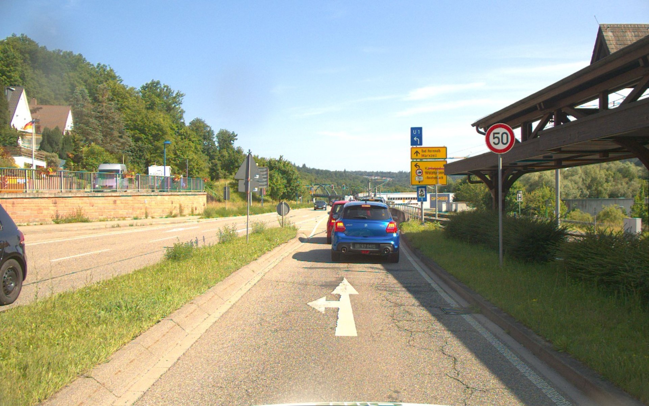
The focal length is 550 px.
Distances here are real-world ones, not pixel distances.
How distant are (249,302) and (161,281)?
52.5 inches

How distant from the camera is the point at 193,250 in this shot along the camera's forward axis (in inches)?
471

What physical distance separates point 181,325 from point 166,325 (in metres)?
0.33

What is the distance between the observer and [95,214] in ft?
93.5

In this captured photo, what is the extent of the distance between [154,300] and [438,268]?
674cm

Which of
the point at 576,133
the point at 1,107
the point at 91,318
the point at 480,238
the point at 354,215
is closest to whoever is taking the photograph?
the point at 91,318

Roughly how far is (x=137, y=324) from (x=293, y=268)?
6.56 meters

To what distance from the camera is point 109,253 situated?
14176 millimetres

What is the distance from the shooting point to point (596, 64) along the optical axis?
1214 centimetres

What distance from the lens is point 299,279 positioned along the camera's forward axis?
33.7ft

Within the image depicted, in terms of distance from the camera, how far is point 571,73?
43.5ft

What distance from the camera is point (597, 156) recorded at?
15882mm

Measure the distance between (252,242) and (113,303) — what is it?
8942 mm

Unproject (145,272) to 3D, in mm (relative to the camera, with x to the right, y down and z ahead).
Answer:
(-3215, 1212, 9528)

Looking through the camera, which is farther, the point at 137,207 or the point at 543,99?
the point at 137,207

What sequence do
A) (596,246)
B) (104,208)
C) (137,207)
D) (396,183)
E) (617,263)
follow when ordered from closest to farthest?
(617,263) → (596,246) → (396,183) → (104,208) → (137,207)

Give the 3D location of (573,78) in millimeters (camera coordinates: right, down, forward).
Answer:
(6104, -2897, 13677)

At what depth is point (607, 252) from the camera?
8235 mm

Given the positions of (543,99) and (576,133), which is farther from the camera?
(543,99)

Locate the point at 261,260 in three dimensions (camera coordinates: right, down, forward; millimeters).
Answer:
(-1558, 1311, 12376)

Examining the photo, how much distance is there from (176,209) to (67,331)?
3402cm

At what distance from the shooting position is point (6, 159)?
4093 centimetres

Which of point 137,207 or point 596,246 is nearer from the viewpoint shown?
point 596,246
